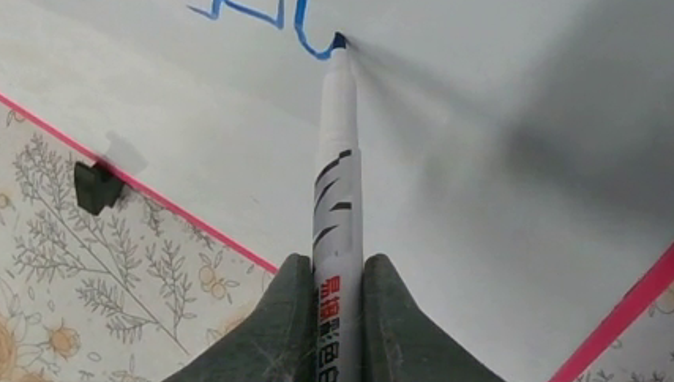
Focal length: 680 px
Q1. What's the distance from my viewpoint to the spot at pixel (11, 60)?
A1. The camera is 31.8 cm from the spot at pixel (11, 60).

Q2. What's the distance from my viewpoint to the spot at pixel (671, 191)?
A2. The camera is 14.4 cm from the spot at pixel (671, 191).

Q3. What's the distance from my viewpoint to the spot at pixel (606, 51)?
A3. The camera is 12.9 cm from the spot at pixel (606, 51).

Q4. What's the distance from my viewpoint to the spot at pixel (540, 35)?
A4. The camera is 13.6 cm from the spot at pixel (540, 35).

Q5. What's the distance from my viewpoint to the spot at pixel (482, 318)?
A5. The camera is 23.9 cm from the spot at pixel (482, 318).

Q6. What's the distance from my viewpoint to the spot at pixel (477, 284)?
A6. The camera is 22.4 cm from the spot at pixel (477, 284).

